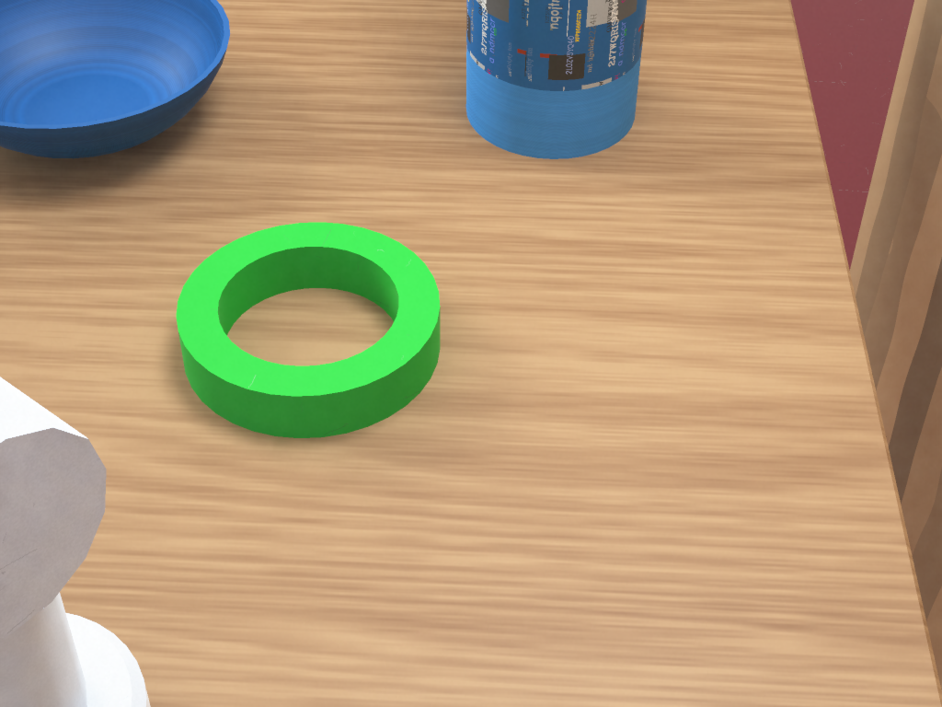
Depth reading at point x=281, y=372?
a: 59.7 centimetres
b: 27.8 centimetres
Answer: a
How far is point x=200, y=696 from where the picture was taken?
a: 51.4 centimetres
b: 84.5 centimetres
Answer: a
Figure out whether point x=26, y=695 or the bowl @ x=103, y=71 is nearer the camera.
a: the bowl @ x=103, y=71
b: point x=26, y=695
Answer: b
